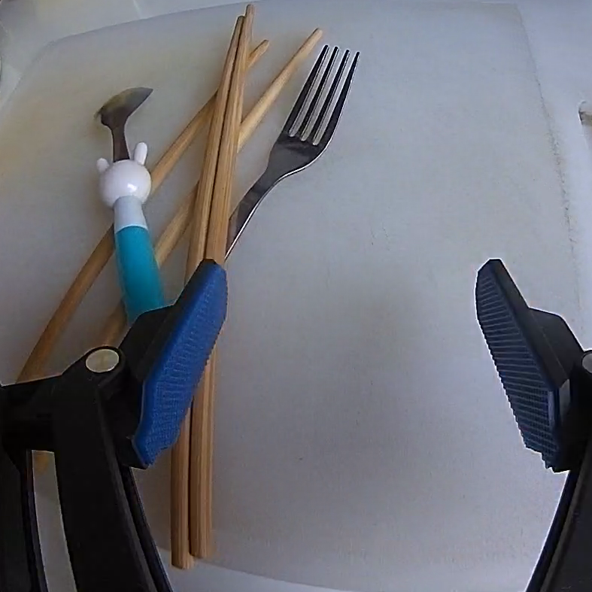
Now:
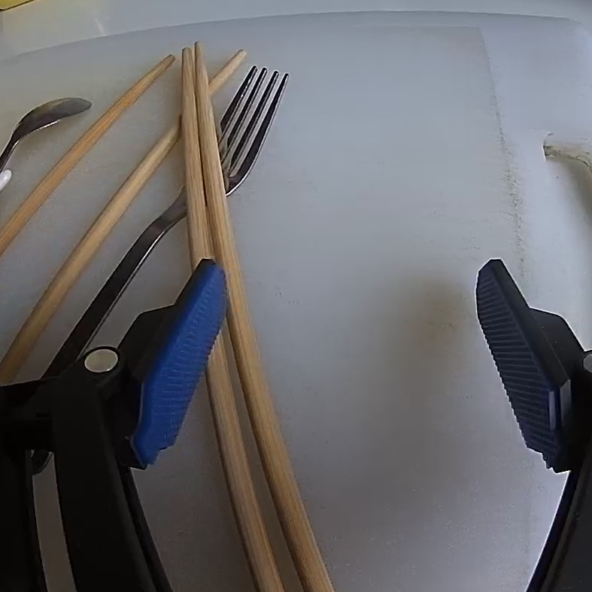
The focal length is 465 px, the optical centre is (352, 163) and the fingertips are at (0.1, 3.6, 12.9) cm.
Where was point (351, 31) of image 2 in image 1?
[403, 8]
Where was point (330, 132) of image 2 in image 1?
[396, 102]
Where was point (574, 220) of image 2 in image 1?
out of view
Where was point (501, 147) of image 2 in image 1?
[543, 112]
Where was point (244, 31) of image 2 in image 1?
[296, 9]
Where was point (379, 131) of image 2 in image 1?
[439, 100]
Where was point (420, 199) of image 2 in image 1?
[481, 159]
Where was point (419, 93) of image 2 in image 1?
[471, 65]
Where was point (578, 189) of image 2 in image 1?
out of view
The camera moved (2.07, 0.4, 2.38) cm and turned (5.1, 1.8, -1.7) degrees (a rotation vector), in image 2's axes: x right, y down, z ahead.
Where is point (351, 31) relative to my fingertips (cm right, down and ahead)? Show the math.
Match in image 1: (403, 8)
Lens distortion: small
Corrected for the turn = (403, 8) rotated by (-5.1, -1.8, 1.7) degrees = (391, 54)
Disparity in x = 391 - 351 = 40 px
Pixels from centre = 391 - 352 = 39 px
Depth = (focal length · move right - pixels from centre · move ahead) / disparity = (465 · 2.07 - 39 · 2.38) / 40 = (962.55 - 92.82) / 40 = 869.73 / 40 = 21.7 cm
Right of the camera ≈ 0.0 cm
Down from the camera ≈ -6.4 cm
From the fingertips = (right, down, depth) - fingertips = (0.0, -6.4, 21.7) - (0.1, 3.6, 12.9) = (-0.1, -10.0, 8.8) cm
Would closing now pinch that exact spot? no
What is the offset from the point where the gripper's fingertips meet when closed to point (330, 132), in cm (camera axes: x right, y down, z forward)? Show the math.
Match in image 1: (396, 102)
Lens distortion: small
Corrected for the turn = (396, 102) rotated by (-5.1, -1.8, 1.7) degrees = (382, 145)
Disparity in x = 382 - 330 = 52 px
Pixels from centre = 382 - 352 = 30 px
Depth = (focal length · move right - pixels from centre · move ahead) / disparity = (465 · 2.07 - 30 · 2.38) / 52 = (962.55 - 71.4) / 52 = 891.15 / 52 = 17.1 cm
Right of the camera = (x - centre x) · depth / focal length = (330 - 352) · 17.1 / 465 = -0.8 cm
Down from the camera = (y - centre y) · depth / focal length = (132 - 163) · 17.1 / 465 = -1.1 cm
From the fingertips = (right, down, depth) - fingertips = (-0.8, -1.1, 17.1) - (0.1, 3.6, 12.9) = (-0.9, -4.7, 4.2) cm
Would closing now pinch that exact spot? no
